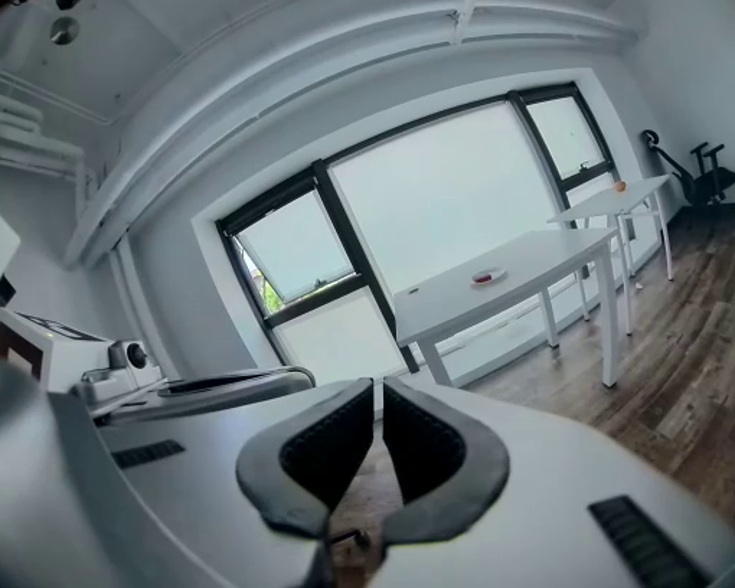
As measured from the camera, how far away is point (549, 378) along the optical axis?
966 mm

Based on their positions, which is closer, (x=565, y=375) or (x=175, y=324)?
(x=565, y=375)

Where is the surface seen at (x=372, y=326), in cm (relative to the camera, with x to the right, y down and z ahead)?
(3.4, 22.2, 148.1)

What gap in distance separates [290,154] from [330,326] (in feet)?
3.65

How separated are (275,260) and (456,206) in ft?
4.19

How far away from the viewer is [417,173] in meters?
1.23

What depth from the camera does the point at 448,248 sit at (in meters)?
1.37

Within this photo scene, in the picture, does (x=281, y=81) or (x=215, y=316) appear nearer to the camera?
(x=281, y=81)

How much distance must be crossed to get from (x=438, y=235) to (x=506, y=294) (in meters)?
0.89

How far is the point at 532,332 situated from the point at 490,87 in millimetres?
1690

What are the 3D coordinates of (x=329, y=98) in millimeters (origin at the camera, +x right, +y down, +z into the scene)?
(-205, -982, 838)

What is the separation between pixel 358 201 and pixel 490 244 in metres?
0.96

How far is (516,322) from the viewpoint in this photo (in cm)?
139.8

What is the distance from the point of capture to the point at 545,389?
92.8 centimetres

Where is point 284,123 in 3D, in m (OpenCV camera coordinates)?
(-0.447, -0.881, 0.894)

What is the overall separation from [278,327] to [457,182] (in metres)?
1.59

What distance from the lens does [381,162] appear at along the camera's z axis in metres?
1.21

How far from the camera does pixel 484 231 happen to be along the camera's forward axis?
4.363 feet

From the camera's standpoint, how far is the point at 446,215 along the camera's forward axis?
1304 millimetres

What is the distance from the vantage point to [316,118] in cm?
96.6
